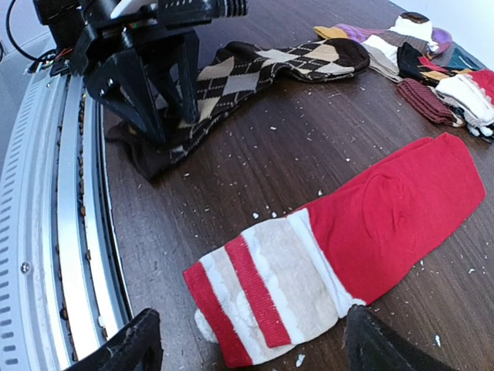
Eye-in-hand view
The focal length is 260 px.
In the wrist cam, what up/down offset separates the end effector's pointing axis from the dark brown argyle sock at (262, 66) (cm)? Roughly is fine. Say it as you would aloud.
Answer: Ten centimetres up
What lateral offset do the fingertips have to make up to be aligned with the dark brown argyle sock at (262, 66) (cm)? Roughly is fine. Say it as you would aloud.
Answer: One centimetre right
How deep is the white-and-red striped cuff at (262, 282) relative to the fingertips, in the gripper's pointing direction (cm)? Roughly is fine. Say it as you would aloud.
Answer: Five centimetres
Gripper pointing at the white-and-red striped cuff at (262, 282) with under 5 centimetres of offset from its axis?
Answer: Yes
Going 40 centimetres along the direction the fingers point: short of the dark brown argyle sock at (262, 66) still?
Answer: No
